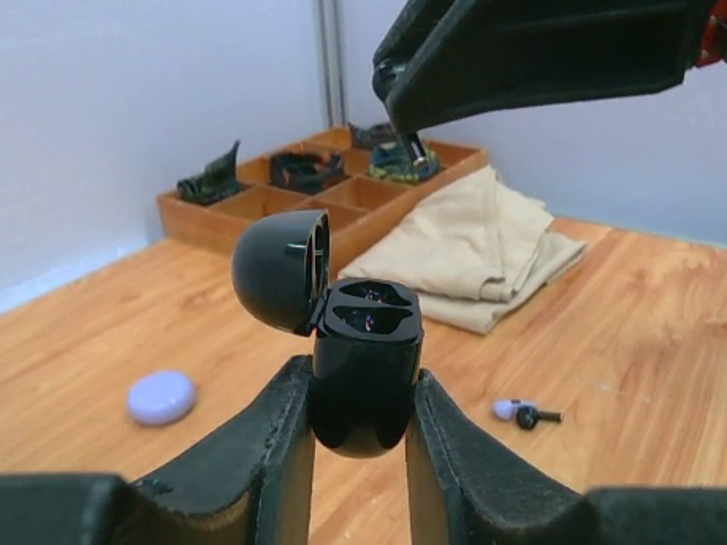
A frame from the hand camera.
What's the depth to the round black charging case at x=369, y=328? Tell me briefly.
Close to 119 mm.
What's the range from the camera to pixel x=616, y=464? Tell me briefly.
Roughly 388 mm.
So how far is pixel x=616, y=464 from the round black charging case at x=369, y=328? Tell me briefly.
Close to 333 mm.
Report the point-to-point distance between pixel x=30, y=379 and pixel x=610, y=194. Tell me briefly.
About 679 mm, straight-line.
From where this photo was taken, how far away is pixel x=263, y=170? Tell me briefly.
Maybe 837 mm.
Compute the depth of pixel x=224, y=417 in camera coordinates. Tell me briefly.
Somewhere near 454 mm.
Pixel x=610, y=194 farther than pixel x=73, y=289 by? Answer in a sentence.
I'd say 136 mm.
